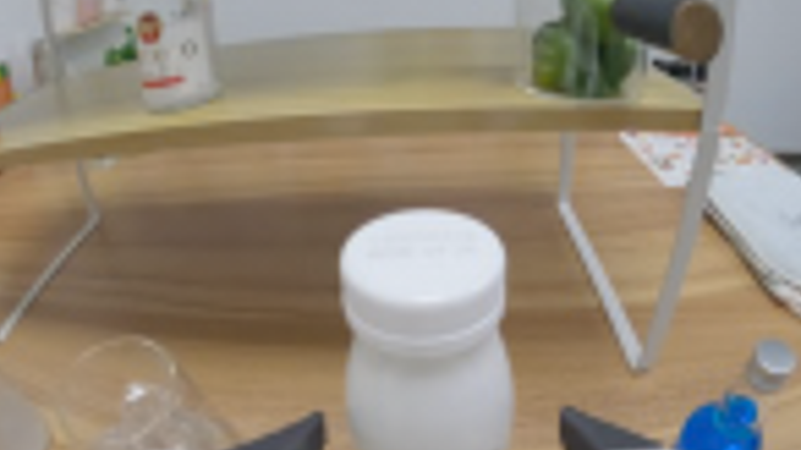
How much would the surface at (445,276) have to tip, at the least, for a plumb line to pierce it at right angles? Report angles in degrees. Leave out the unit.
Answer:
2
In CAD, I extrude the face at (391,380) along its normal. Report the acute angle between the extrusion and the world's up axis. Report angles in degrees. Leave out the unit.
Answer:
77
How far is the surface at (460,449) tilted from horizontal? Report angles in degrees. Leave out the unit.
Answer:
86
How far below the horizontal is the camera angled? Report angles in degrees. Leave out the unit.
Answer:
31
